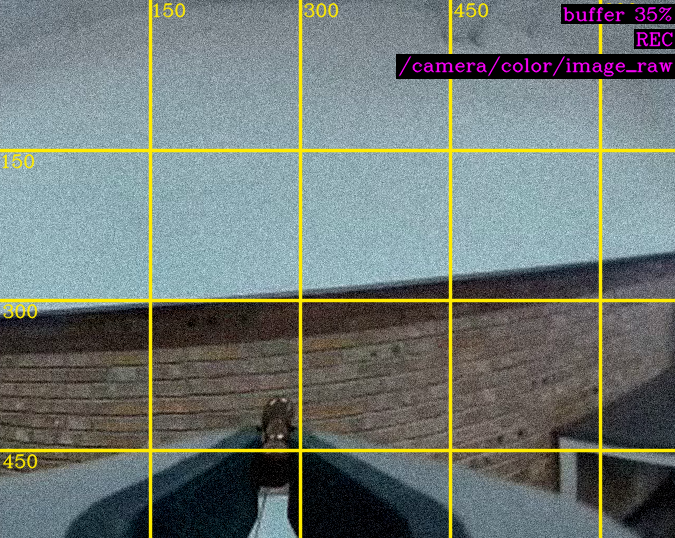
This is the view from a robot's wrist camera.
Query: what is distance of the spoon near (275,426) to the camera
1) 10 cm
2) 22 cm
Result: 1
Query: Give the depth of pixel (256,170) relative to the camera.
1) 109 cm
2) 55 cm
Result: 1
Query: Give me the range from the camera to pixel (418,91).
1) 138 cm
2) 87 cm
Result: 1
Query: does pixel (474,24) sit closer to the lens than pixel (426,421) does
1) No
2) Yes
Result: 1
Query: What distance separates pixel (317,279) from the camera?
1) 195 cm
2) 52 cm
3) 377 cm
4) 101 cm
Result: 4
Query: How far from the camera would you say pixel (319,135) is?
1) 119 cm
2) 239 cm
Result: 1
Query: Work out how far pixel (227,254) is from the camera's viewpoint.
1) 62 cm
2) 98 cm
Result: 2
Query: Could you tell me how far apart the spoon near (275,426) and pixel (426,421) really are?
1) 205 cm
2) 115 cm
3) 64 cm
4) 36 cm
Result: 2
